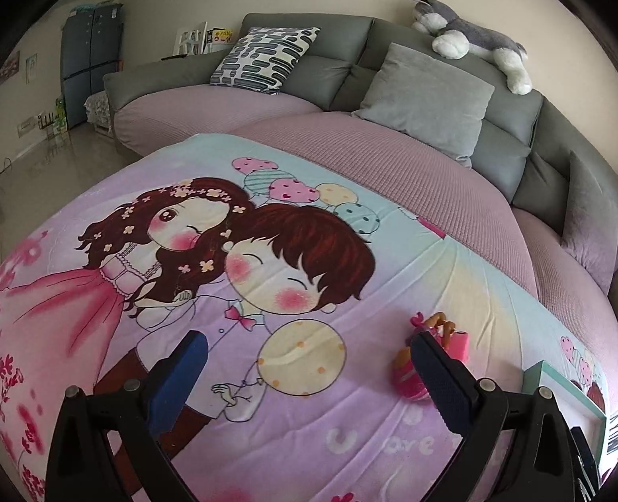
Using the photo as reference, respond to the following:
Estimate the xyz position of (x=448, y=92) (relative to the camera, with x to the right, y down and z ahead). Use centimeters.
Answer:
(44.0, -51.1, 56.1)

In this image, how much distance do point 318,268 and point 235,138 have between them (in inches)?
13.37

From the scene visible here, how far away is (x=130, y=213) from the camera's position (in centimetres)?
22.7

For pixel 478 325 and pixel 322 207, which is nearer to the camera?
pixel 478 325

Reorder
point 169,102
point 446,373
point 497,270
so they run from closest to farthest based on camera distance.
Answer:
point 446,373, point 497,270, point 169,102

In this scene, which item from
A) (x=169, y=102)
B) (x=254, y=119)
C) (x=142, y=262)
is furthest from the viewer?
(x=169, y=102)

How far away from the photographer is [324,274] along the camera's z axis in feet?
0.728

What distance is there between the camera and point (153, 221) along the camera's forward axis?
0.225 meters

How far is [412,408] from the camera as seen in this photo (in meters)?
0.150

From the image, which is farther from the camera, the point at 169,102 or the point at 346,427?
the point at 169,102

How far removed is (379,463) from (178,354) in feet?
0.499

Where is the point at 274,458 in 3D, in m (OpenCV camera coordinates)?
(-0.022, 0.132, 0.114)

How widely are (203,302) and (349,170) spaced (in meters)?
0.327

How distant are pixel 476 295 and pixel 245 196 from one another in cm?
30.2

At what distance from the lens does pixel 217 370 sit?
0.492ft

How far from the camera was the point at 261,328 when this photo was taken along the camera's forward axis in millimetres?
180

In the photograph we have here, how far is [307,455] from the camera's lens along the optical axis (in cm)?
11.8

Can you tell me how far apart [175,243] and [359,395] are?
0.689 feet

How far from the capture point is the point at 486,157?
0.636 meters

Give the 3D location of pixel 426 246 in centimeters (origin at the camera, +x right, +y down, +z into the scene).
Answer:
(14.7, -0.7, 28.2)

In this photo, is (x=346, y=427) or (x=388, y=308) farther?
(x=388, y=308)

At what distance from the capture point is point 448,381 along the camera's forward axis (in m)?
0.070

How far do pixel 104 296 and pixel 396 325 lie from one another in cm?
26.4
